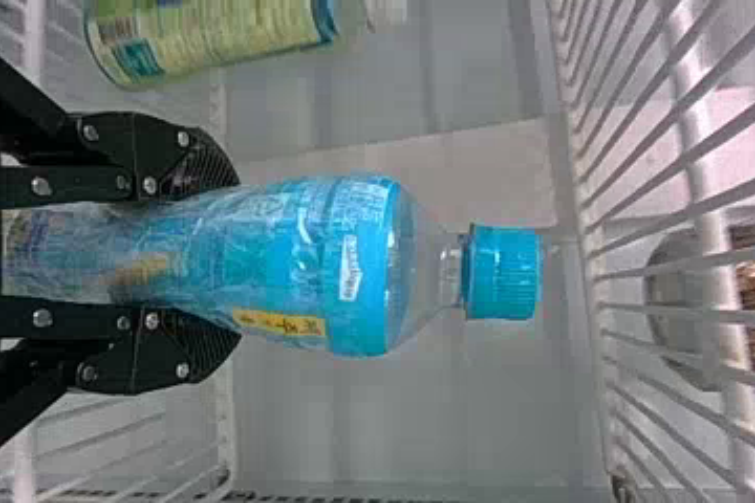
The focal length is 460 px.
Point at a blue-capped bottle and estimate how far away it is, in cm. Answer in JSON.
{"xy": [311, 263], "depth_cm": 12.5}
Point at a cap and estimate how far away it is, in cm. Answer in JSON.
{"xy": [504, 288], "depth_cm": 13.7}
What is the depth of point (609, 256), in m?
0.31
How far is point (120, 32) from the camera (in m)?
0.25
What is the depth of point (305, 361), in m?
0.38
